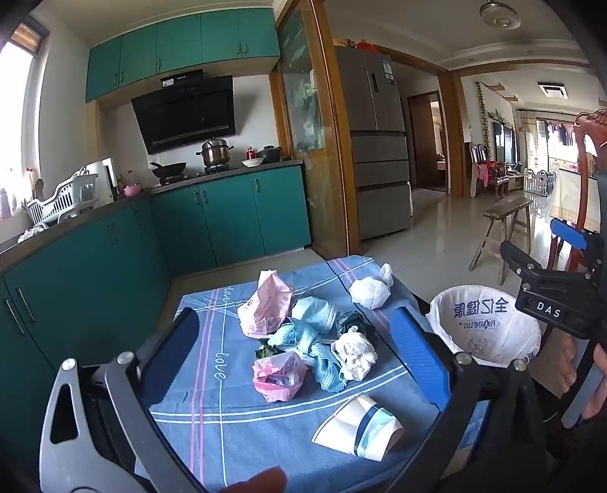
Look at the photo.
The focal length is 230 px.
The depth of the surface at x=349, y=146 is 5 feet.
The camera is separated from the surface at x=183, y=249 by 6 feet.
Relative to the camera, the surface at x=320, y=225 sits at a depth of 6 feet.
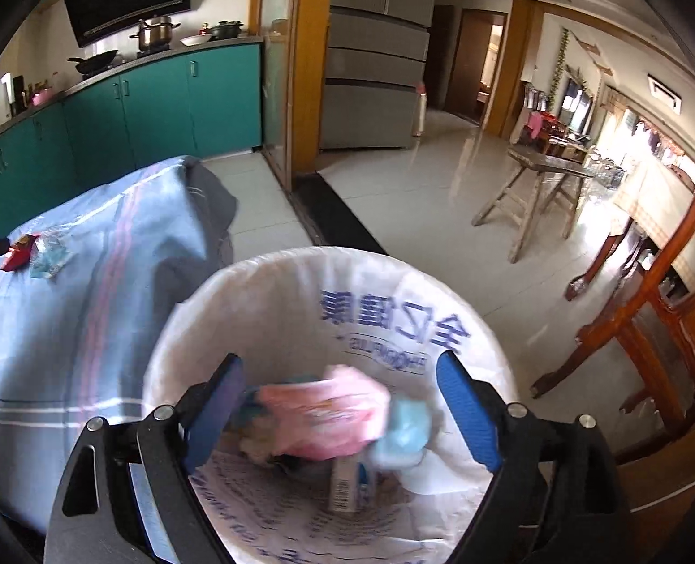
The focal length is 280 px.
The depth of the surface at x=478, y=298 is 3 feet.
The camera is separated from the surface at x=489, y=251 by 4 feet.
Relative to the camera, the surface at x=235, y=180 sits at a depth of 4 feet.
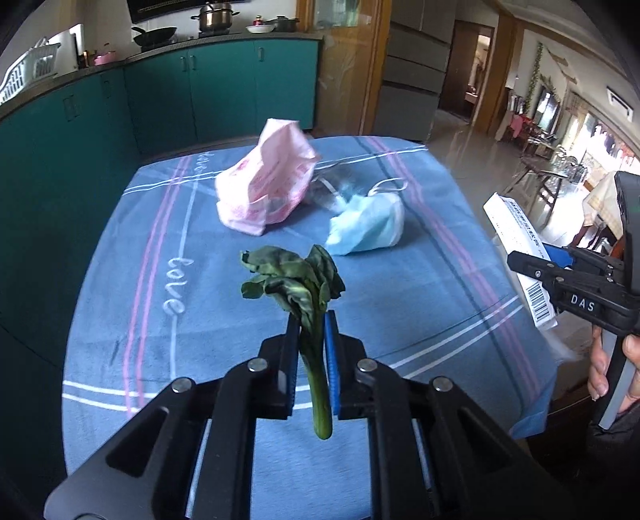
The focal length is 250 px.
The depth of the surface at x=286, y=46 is 4 feet.
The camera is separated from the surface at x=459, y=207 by 1 foot.
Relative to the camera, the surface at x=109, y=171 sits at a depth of 3 feet.
